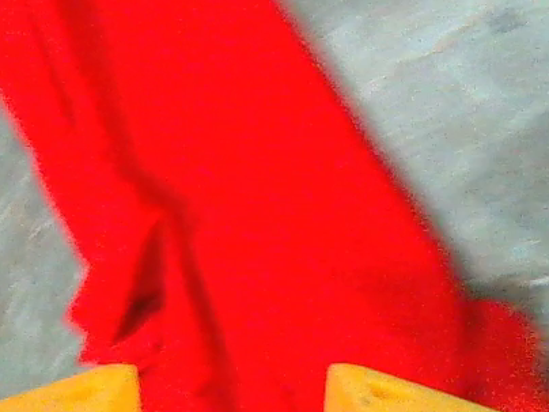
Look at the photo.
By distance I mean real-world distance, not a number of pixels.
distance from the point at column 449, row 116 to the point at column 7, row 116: 264 mm.
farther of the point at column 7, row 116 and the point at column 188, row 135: The point at column 7, row 116.
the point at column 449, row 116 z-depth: 192 mm.
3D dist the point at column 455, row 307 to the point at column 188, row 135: 134 mm.
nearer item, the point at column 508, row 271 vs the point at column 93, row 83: The point at column 508, row 271.
